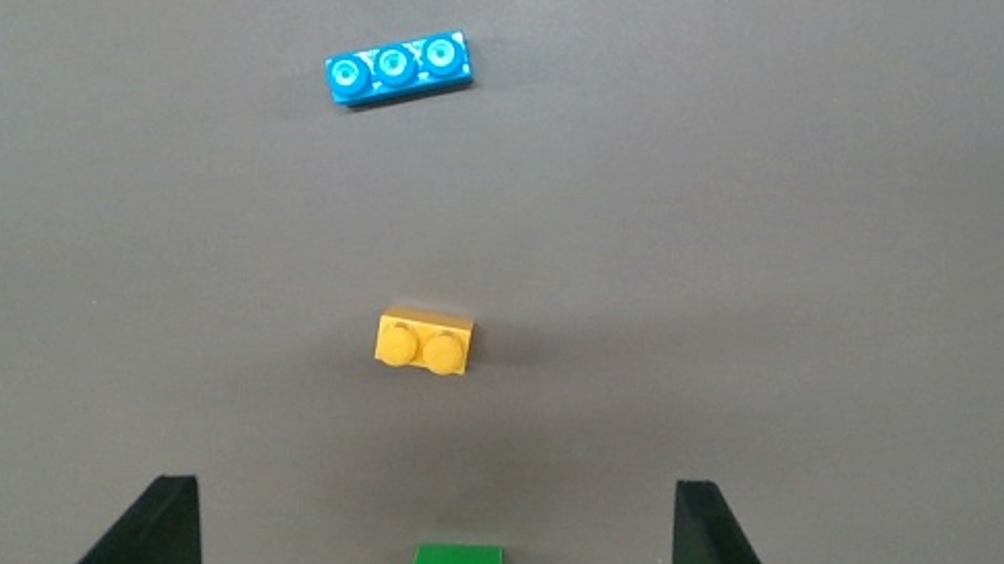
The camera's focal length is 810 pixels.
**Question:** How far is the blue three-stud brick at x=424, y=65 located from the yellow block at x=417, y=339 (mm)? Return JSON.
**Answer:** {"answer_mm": 184}

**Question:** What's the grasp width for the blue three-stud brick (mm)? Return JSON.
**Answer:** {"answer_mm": 36}

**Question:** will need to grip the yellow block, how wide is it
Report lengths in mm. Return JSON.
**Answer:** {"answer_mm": 39}

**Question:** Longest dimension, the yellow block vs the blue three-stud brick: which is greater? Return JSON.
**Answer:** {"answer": "blue three-stud brick"}

